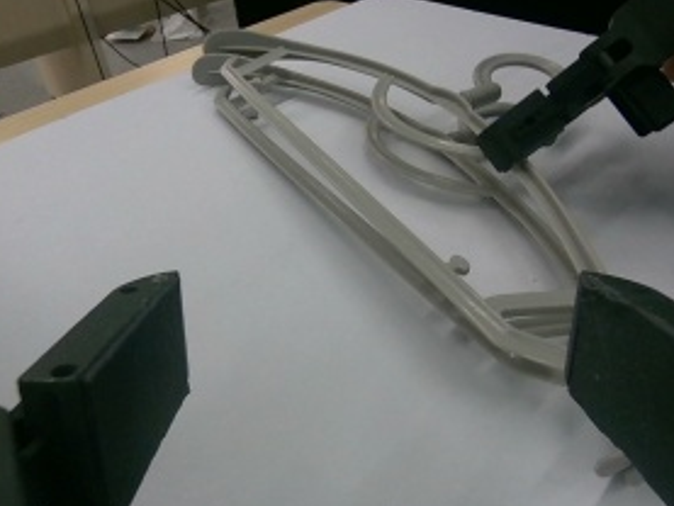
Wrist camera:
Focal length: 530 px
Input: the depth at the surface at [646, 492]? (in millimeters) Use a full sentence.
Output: In camera coordinates, the surface at [646, 492] has a depth of 180 mm.
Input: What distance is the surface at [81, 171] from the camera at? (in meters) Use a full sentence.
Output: The range from the camera to the surface at [81, 171] is 0.36 m.
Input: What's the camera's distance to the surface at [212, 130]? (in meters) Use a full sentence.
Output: In camera coordinates, the surface at [212, 130] has a depth of 0.39 m.
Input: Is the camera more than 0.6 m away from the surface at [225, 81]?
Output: No
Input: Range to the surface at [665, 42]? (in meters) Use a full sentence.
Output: The depth of the surface at [665, 42] is 0.23 m.
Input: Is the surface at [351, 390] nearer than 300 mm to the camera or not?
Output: Yes
